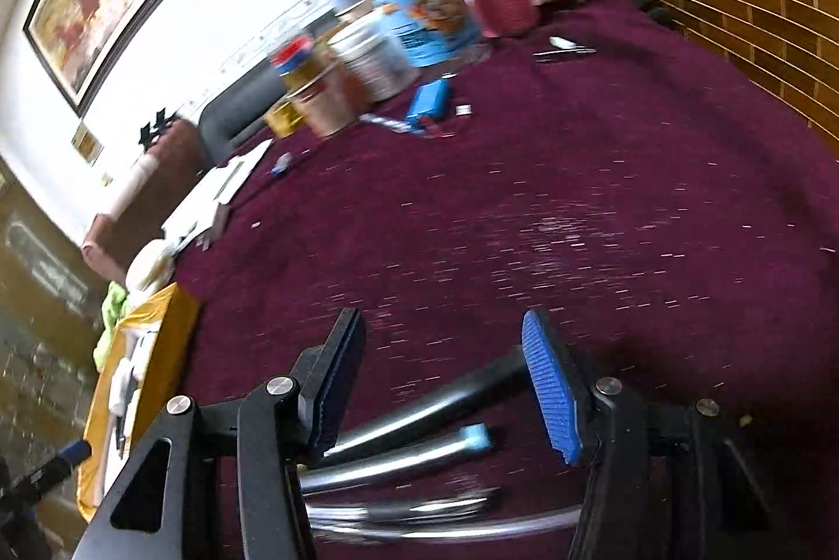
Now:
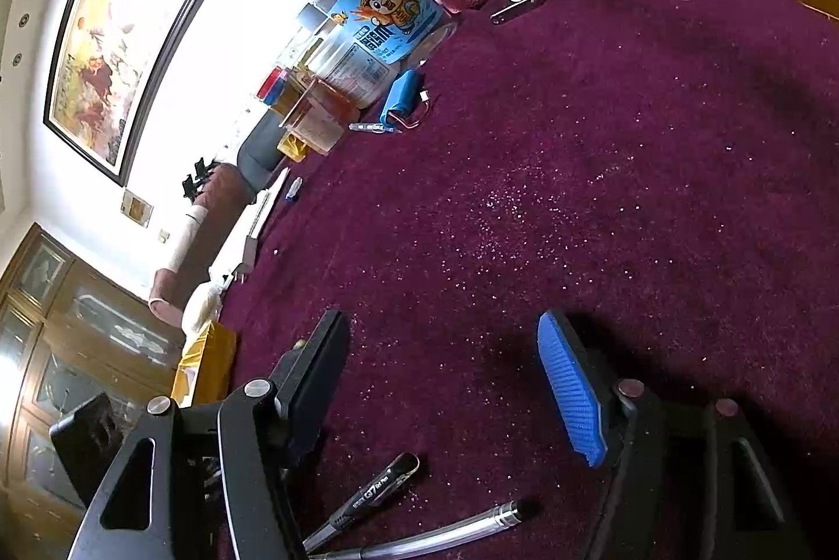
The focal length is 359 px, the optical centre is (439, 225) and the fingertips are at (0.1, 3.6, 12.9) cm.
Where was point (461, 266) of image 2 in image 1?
[515, 279]
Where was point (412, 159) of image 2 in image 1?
[448, 168]
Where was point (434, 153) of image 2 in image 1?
[475, 168]
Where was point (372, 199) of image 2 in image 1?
[395, 197]
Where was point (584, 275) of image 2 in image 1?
[635, 302]
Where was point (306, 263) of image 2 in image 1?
[304, 245]
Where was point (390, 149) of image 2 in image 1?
[416, 151]
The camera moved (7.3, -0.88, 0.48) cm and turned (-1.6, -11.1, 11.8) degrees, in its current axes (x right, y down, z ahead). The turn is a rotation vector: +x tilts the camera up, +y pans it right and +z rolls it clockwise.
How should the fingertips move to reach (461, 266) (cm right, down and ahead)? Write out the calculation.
Same point in image 1: (515, 279)
Lens distortion: small
With the camera's turn undone = (515, 279) rotated by (1.6, 11.1, -11.8) degrees = (600, 247)
Shift in x = 600 − 461 = 139 px
Pixels from centre = 600 − 439 = 161 px
Depth = (focal length × move right − pixels from centre × move ahead) / shift = (359 × 7.3 − 161 × 0.48) / 139 = (2620.7 − 77.28) / 139 = 2543.42 / 139 = 18.3 cm
Right of the camera = (x − centre x) × depth / focal length = (461 − 439) × 18.3 / 359 = 1.1 cm
Down from the camera = (y − centre y) × depth / focal length = (266 − 225) × 18.3 / 359 = 2.1 cm
From the fingertips = (right, down, depth) − fingertips = (1.1, 2.1, 18.3) − (0.1, 3.6, 12.9) = (1.0, -1.5, 5.4) cm
Between the fingers? no
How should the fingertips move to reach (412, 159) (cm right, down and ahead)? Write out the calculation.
Same point in image 1: (448, 168)
Lens distortion: small
With the camera's turn undone = (448, 168) rotated by (1.6, 11.1, -11.8) degrees = (505, 148)
Shift in x = 505 − 412 = 93 px
Pixels from centre = 505 − 439 = 66 px
Depth = (focal length × move right − pixels from centre × move ahead) / shift = (359 × 7.3 − 66 × 0.48) / 93 = (2620.7 − 31.68) / 93 = 2589.02 / 93 = 27.8 cm
Right of the camera = (x − centre x) × depth / focal length = (412 − 439) × 27.8 / 359 = -2.1 cm
Down from the camera = (y − centre y) × depth / focal length = (159 − 225) × 27.8 / 359 = -5.1 cm
From the fingertips = (right, down, depth) − fingertips = (-2.1, -5.1, 27.8) − (0.1, 3.6, 12.9) = (-2.2, -8.7, 14.9) cm
Between the fingers? no
